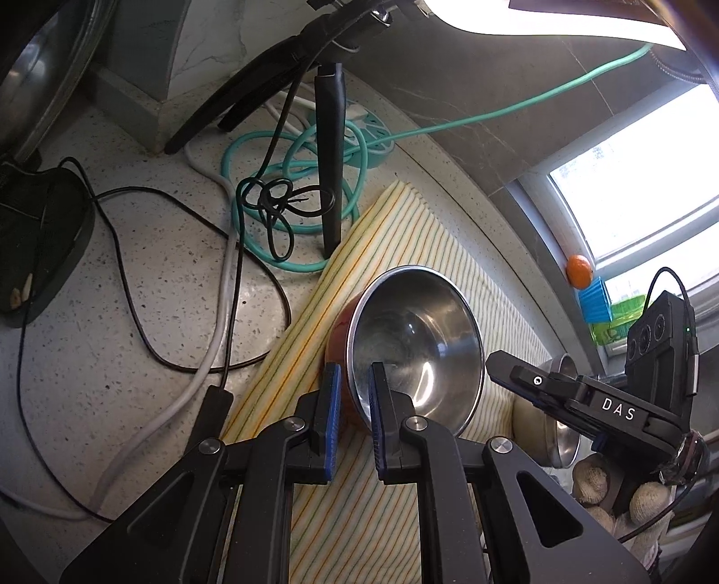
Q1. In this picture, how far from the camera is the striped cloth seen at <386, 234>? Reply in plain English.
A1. The z-distance from the camera to the striped cloth seen at <386, 234> is 9.4 in.

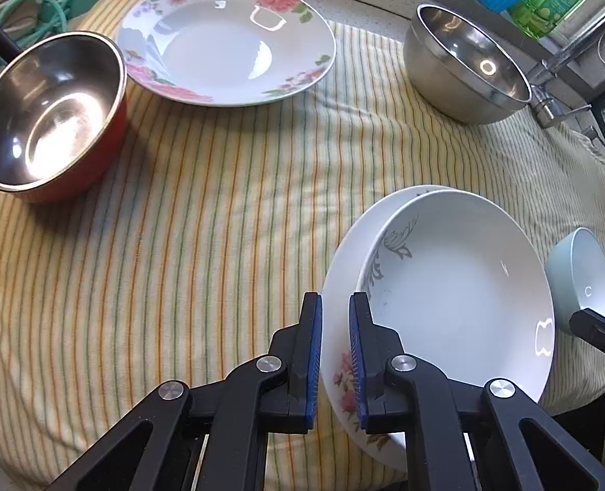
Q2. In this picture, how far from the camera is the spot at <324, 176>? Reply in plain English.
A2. The z-distance from the camera to the spot at <324, 176> is 8.7 in.

